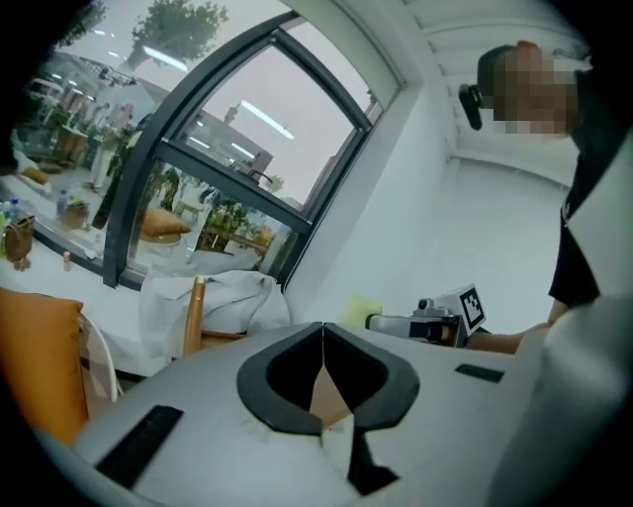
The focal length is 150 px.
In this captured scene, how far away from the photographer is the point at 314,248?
0.845m

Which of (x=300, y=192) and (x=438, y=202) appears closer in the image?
(x=300, y=192)

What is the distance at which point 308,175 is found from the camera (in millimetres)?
800

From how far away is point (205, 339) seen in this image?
28.3 centimetres

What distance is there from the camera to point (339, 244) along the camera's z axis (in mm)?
733

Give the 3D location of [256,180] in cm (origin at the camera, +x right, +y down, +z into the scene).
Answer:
(-30.7, -34.5, 66.3)

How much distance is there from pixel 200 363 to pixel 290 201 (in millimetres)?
828

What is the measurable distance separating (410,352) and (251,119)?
903mm

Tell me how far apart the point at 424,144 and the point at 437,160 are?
36.4cm

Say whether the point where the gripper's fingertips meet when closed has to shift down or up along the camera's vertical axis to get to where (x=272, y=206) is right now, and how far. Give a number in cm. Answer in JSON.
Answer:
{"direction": "up", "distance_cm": 27.5}

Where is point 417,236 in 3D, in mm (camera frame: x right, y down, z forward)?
(850, -128, 1149)

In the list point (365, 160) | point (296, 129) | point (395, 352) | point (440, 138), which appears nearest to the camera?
point (395, 352)

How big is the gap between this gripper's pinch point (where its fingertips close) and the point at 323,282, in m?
0.613

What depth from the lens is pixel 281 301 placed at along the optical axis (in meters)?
0.676

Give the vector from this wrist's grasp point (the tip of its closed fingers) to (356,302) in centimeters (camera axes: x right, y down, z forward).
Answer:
(4.1, 1.4, 7.6)

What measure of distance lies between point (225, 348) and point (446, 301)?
0.258 metres

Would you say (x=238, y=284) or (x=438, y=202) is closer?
(x=238, y=284)

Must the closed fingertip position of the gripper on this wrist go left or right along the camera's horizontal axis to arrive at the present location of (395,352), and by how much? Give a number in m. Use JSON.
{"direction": "right", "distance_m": 0.031}

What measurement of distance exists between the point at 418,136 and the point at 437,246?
3.155 feet

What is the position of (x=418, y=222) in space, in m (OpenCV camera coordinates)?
(0.827, -0.238, 1.096)

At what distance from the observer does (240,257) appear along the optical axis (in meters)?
0.919

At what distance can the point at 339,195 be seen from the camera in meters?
0.841

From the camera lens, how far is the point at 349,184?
32.17 inches

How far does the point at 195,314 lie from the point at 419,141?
1.421 m

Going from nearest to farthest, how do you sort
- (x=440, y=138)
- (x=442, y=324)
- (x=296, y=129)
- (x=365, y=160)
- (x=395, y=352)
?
(x=395, y=352), (x=442, y=324), (x=296, y=129), (x=365, y=160), (x=440, y=138)

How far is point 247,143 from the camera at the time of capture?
575mm

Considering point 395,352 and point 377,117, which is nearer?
point 395,352
